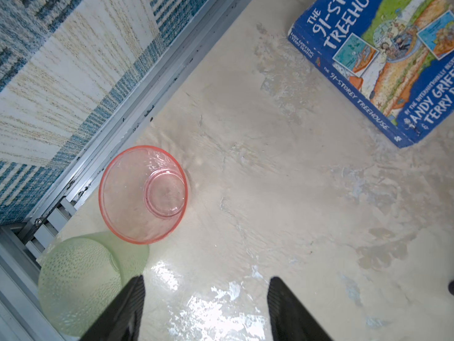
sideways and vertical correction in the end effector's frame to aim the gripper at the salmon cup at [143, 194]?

left 7.9 centimetres, down 6.3 centimetres

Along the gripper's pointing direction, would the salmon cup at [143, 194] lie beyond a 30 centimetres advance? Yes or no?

no

